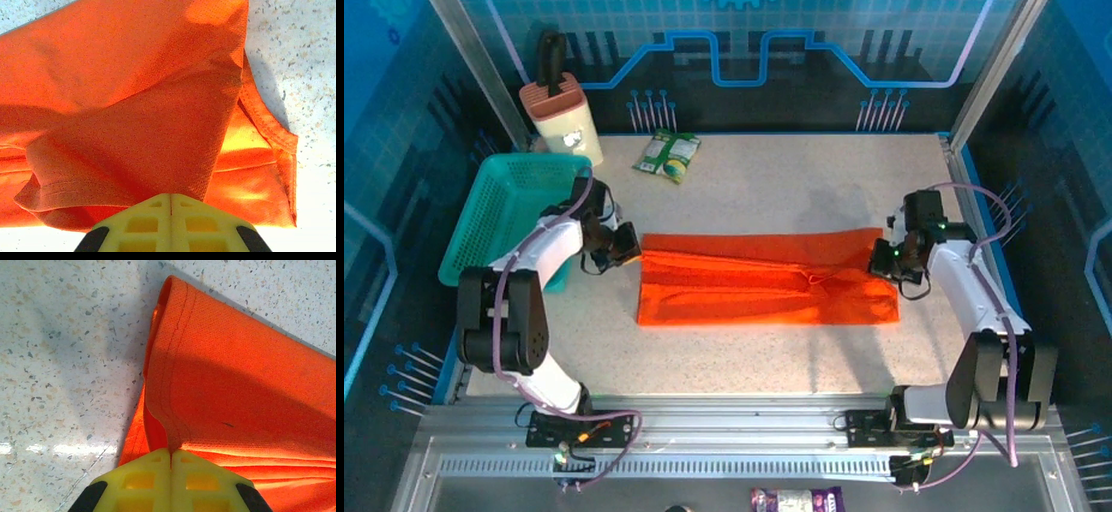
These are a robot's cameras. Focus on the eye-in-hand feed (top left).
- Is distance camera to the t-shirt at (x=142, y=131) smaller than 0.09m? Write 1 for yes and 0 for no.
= 0
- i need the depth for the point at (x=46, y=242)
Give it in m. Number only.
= 0.268
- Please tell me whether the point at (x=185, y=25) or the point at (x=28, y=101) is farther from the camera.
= point at (x=28, y=101)
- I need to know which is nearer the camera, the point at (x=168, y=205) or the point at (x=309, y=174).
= point at (x=168, y=205)
